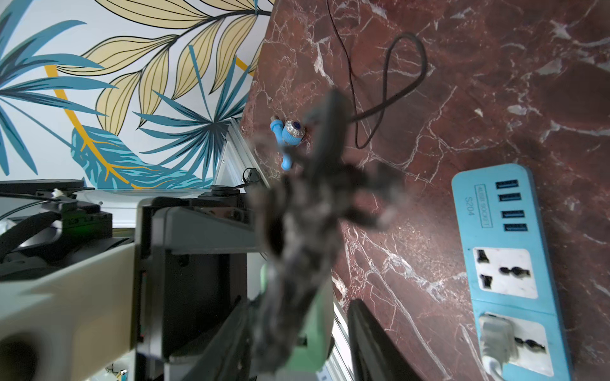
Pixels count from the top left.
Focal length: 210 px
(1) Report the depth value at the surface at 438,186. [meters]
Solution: 0.232
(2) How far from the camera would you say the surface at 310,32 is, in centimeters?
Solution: 38.4
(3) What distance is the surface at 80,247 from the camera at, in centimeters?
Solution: 17.5
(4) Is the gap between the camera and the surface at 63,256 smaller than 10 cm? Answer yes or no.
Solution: no
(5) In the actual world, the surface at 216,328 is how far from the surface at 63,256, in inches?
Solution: 5.7
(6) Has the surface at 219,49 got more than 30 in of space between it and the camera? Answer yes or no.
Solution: no
